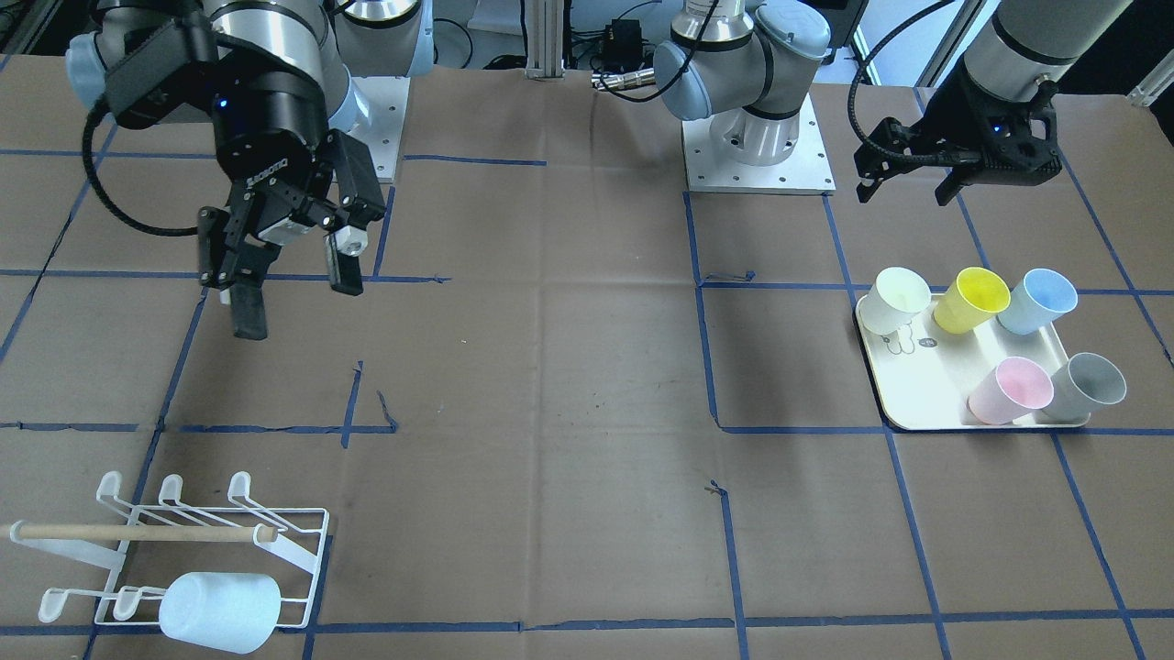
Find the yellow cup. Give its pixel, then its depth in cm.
(975, 296), 93.7 cm
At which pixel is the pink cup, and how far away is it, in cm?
(1018, 387), 87.3 cm
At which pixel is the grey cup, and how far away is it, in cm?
(1086, 382), 88.0 cm
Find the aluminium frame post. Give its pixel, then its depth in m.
(544, 18), 1.090 m
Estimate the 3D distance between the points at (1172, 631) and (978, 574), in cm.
22.7
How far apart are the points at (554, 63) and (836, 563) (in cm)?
93.8
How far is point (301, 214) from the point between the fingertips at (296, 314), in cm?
6.6
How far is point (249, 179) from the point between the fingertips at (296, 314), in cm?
10.7
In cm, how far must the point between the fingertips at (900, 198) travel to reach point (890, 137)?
12.1
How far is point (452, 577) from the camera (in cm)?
75.6
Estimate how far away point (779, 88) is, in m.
0.967
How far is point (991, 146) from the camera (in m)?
0.574
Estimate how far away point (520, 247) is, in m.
0.999
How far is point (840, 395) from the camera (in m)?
0.902
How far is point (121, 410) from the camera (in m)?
0.839
